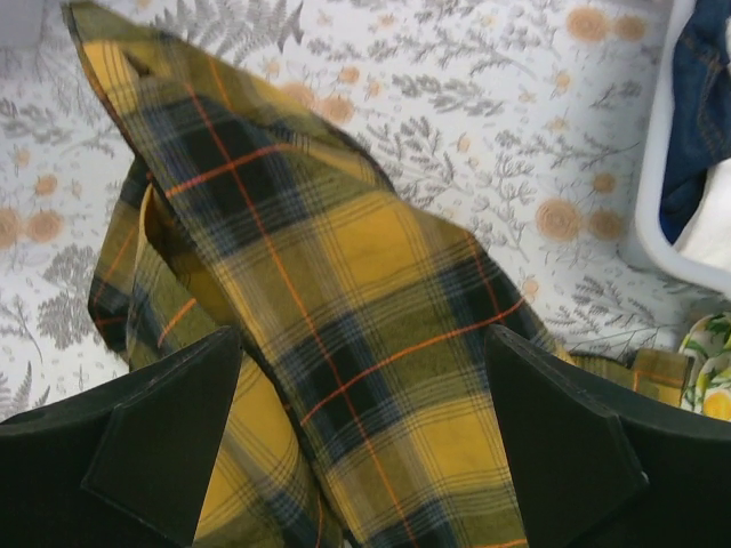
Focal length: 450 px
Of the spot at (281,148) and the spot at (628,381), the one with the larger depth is the spot at (628,381).
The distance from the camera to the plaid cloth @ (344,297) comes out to 24.5 centimetres.
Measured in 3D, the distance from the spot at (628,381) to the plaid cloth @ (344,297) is 21.1 centimetres.
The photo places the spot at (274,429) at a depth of 22.1 centimetres.
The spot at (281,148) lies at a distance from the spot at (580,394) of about 17.9 centimetres.
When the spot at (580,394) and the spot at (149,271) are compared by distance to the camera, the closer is the spot at (580,394).
